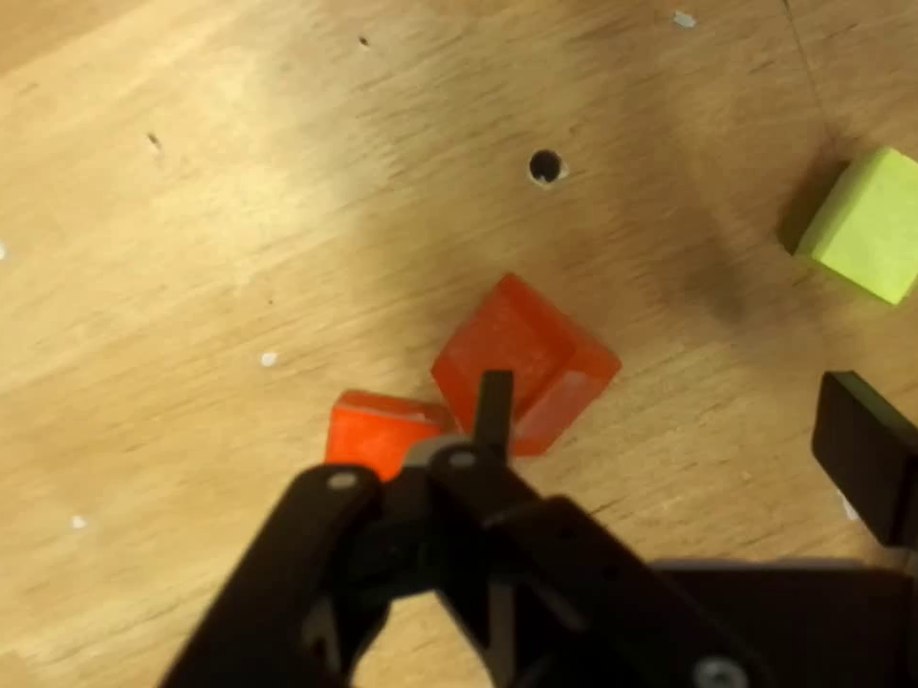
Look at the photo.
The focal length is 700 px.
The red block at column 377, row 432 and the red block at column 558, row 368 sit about 63 millimeters from each other.
